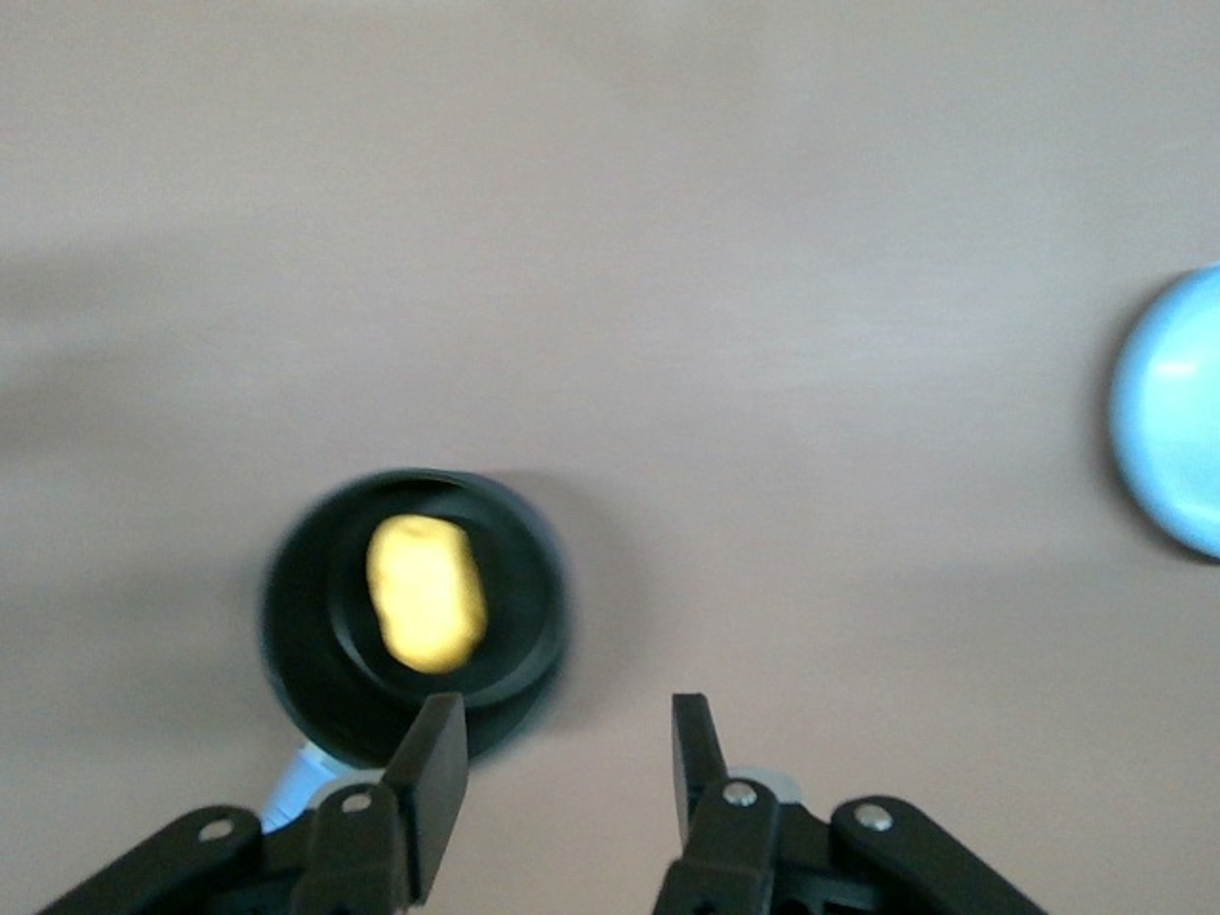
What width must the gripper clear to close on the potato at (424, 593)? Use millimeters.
63 millimeters
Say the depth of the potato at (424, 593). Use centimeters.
42.1 centimeters
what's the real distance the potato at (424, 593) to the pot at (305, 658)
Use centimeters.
7.7 centimeters
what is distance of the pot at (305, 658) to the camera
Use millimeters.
419 millimeters
